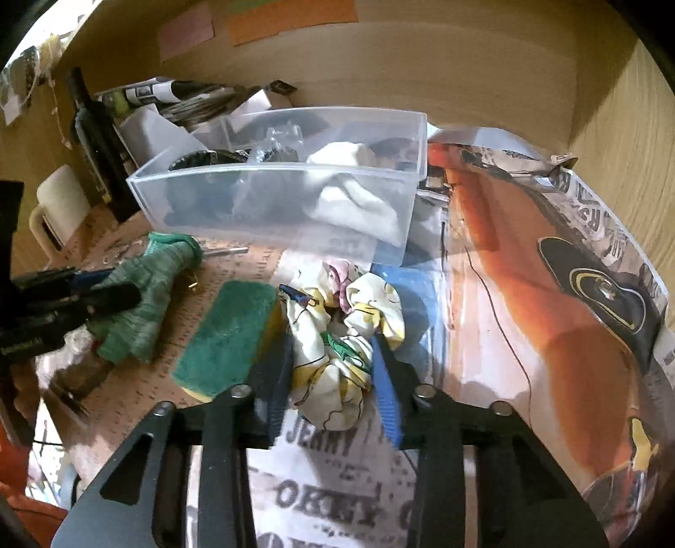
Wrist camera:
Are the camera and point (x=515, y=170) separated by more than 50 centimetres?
No.
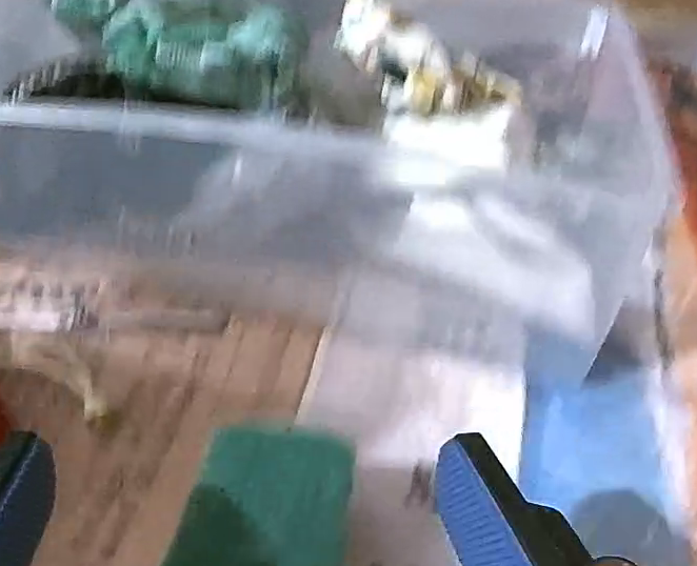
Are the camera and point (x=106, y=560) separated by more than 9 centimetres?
Yes.
